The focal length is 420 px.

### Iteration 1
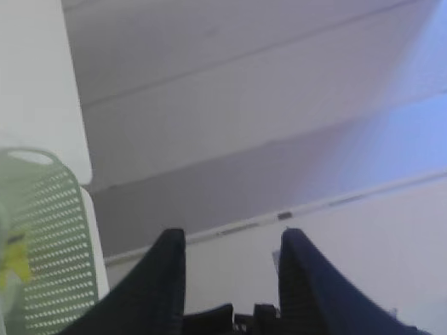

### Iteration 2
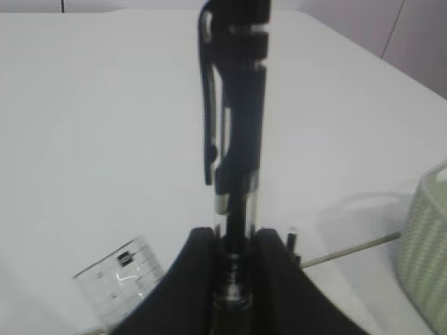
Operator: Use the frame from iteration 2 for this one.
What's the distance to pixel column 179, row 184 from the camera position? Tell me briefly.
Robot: The depth at pixel column 179, row 184 is 1.3ft.
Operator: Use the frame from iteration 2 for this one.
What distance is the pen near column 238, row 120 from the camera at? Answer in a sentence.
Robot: Seen from the camera, the pen near column 238, row 120 lies at a depth of 0.3ft.
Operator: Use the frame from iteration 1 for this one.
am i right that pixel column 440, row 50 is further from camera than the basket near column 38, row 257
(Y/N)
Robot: Y.
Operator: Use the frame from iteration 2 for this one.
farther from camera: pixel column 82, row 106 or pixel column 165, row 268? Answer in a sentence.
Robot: Of pixel column 82, row 106 and pixel column 165, row 268, the camera is farther from pixel column 82, row 106.
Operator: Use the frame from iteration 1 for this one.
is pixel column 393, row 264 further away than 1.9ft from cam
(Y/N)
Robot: Y.
